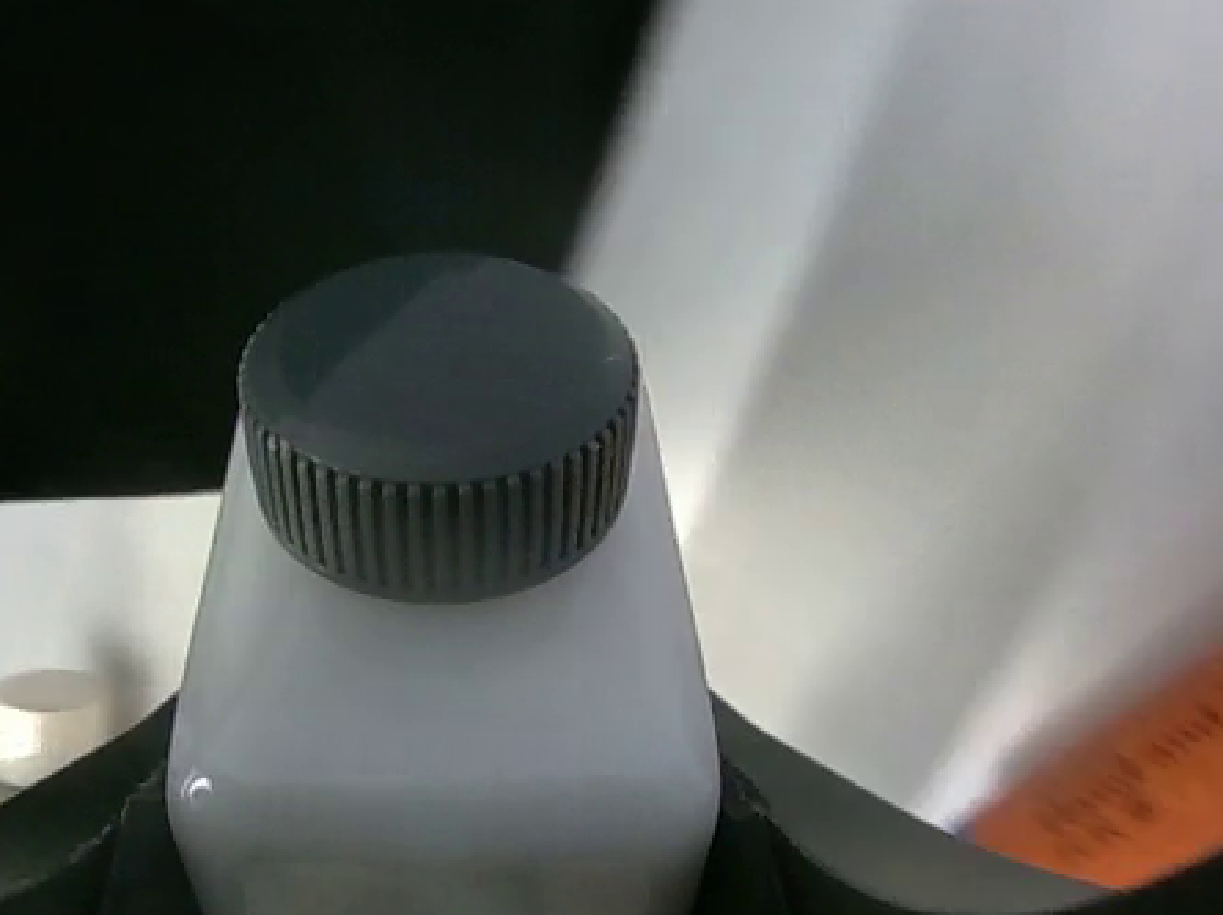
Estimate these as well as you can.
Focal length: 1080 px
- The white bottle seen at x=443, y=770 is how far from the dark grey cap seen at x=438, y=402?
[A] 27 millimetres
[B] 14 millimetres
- A
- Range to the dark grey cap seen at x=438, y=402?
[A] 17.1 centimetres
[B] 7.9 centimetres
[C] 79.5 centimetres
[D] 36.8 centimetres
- B
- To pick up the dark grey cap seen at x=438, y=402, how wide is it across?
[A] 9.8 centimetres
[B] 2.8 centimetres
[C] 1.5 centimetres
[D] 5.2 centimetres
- B
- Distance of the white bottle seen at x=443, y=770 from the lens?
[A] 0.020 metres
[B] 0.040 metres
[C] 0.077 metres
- C
